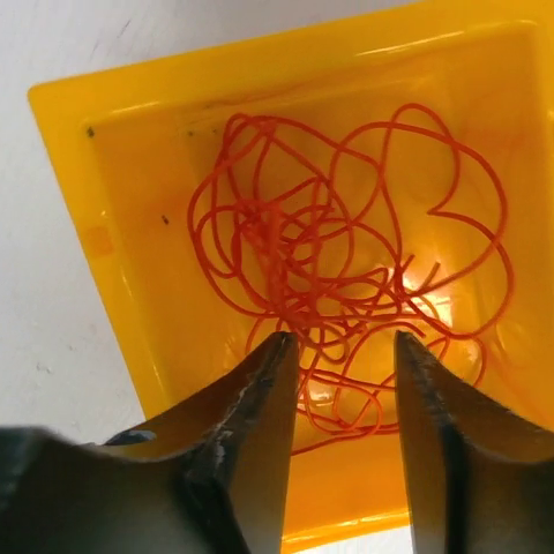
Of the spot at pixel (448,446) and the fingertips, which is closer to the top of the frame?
The fingertips

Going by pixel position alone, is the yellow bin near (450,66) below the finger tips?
Nope

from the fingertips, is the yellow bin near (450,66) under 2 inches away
Nope

